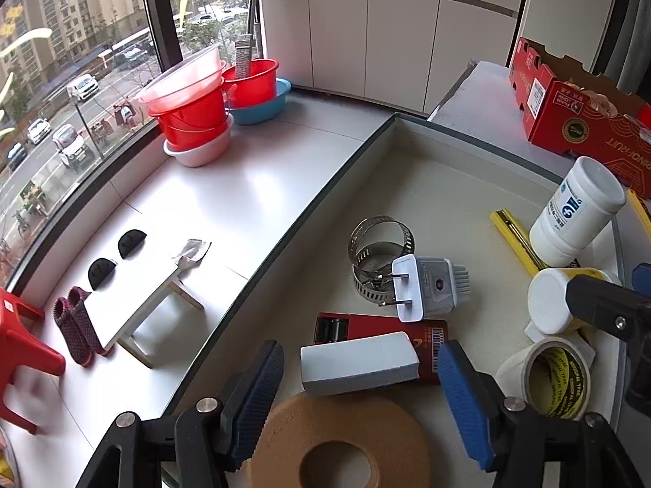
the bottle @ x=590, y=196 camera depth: 12.1 centimetres
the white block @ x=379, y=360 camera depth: 12.4 centimetres
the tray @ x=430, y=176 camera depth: 22.6 centimetres
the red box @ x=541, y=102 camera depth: 23.8 centimetres
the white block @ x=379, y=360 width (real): 2.2 centimetres
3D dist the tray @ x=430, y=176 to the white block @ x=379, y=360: 16.0 centimetres
